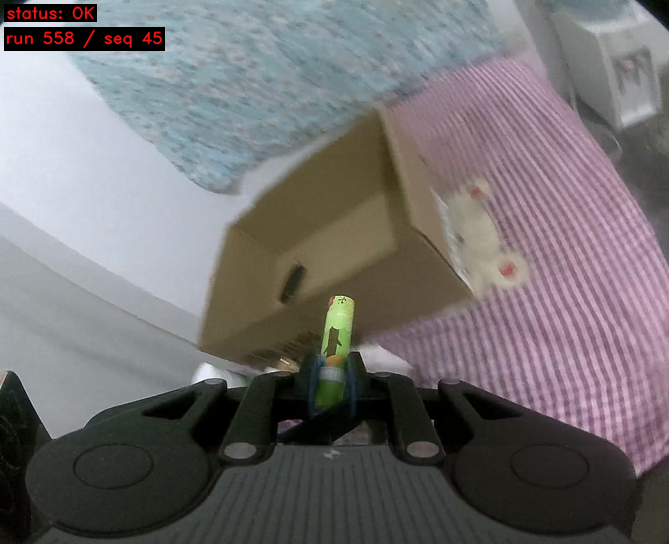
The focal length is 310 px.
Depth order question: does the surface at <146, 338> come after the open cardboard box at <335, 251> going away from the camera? yes
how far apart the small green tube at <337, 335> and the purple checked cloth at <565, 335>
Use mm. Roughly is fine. approx. 199 mm
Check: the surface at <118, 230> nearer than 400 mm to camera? no
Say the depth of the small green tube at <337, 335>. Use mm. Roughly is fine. approx. 134 mm
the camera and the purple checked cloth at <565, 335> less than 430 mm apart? yes
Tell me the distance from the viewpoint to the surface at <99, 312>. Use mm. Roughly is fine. approx. 921 mm
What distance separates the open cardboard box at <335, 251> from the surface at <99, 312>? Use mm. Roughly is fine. approx. 998 mm
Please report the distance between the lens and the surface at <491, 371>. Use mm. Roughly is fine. approx. 233 mm
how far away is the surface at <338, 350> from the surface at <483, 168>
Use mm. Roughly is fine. approx. 311 mm
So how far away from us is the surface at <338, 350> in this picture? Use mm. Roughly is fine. approx. 131 mm
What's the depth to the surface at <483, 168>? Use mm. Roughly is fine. approx. 323 mm
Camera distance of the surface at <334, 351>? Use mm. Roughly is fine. approx. 130 mm
